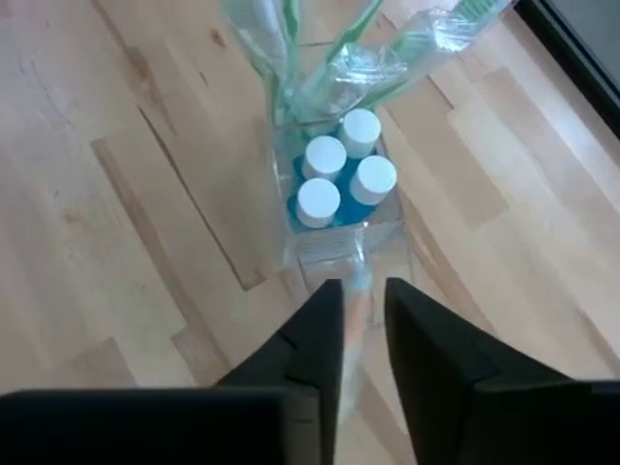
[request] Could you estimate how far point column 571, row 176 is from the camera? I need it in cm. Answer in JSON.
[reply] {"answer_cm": 35.5}
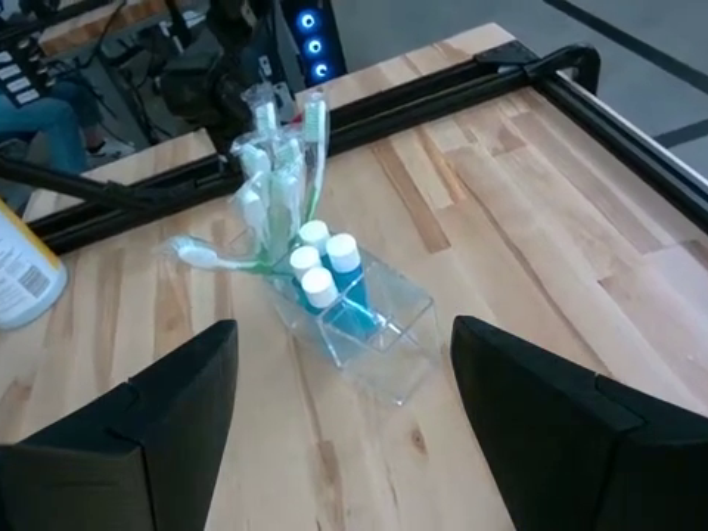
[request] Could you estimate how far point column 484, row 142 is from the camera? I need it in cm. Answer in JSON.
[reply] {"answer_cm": 55.0}
